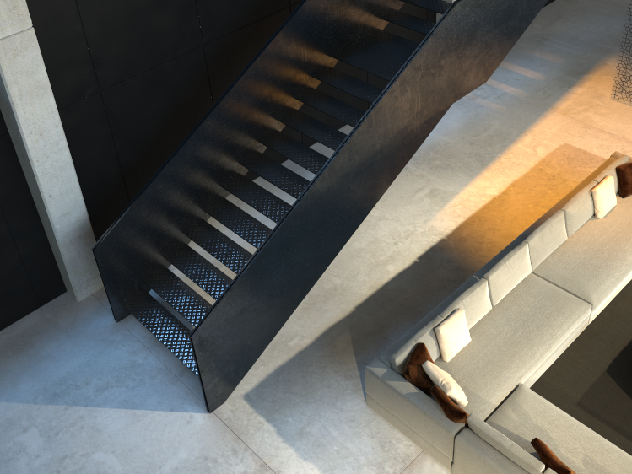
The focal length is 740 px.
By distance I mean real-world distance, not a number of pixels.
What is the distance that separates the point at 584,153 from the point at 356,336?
4543mm

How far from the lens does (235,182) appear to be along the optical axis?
871 cm

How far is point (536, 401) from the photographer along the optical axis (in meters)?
6.90

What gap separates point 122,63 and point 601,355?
589cm

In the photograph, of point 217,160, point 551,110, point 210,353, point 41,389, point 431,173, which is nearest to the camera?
point 210,353

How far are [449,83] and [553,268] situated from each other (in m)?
2.30

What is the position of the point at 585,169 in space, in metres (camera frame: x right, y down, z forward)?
(3.64, -0.91, 10.02)

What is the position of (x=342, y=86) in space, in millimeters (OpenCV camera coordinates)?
(311, -1789, 8671)

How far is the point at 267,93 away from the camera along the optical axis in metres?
8.46

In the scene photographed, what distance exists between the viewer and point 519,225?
926cm

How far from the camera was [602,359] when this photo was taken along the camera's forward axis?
7657 mm

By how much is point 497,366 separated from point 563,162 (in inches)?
161

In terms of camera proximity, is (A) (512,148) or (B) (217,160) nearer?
(B) (217,160)

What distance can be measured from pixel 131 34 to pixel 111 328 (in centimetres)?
327

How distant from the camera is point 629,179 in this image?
8.87 metres

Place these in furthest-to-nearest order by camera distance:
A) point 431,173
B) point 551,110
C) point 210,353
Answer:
point 551,110
point 431,173
point 210,353

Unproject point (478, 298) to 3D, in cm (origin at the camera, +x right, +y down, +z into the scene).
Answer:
(162, 60, 752)

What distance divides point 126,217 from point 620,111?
24.6 feet

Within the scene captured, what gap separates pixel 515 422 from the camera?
674 centimetres

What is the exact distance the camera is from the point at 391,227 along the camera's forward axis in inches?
370

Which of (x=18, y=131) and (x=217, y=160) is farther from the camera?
(x=217, y=160)

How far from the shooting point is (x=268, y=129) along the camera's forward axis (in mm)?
8755

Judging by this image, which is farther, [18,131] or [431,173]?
[431,173]
